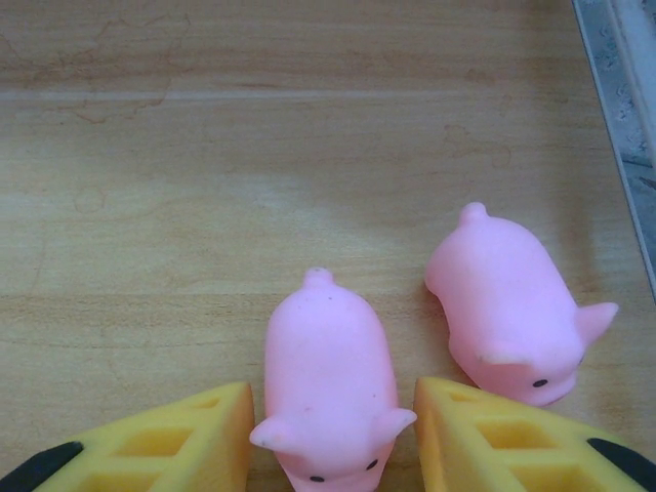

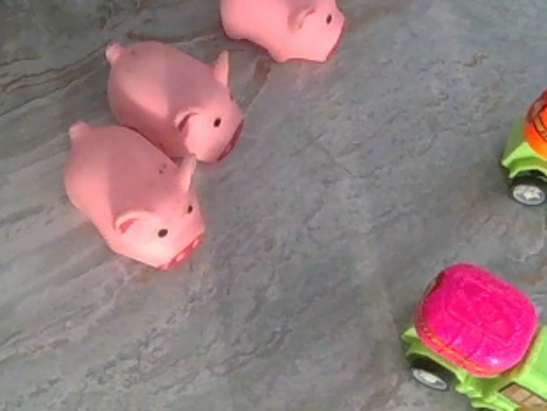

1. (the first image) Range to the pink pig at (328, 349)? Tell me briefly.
Depth: 0.077 m.
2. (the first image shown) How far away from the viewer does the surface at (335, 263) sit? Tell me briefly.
The surface at (335, 263) sits about 0.117 m away.
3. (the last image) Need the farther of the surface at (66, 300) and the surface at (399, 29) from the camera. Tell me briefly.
Looks like the surface at (399, 29).
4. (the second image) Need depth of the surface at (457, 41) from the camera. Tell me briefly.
0.283 m from the camera.
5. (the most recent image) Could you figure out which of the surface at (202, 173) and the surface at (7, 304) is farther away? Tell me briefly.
The surface at (202, 173) is deeper.
